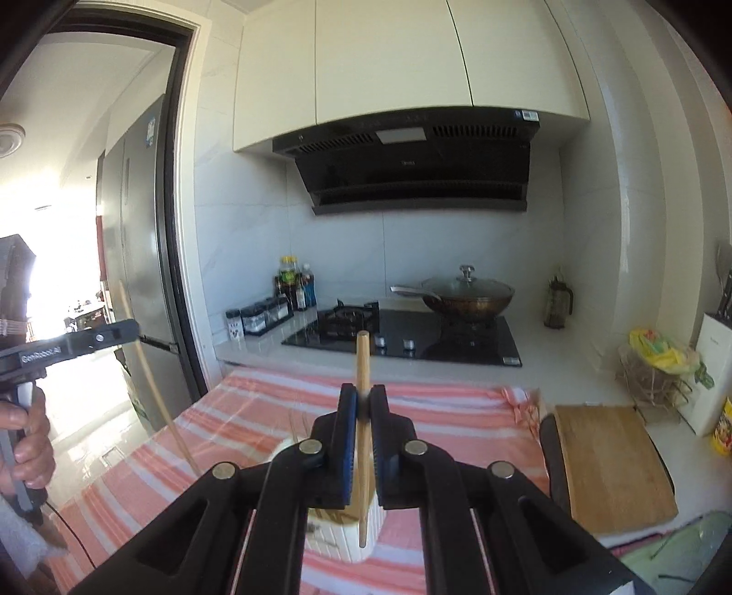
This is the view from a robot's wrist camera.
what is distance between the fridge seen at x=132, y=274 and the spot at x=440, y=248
54 inches
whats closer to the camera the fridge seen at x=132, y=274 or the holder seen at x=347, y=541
the holder
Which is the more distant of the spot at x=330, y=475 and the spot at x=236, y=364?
the spot at x=236, y=364
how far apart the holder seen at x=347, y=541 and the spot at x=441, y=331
28 inches
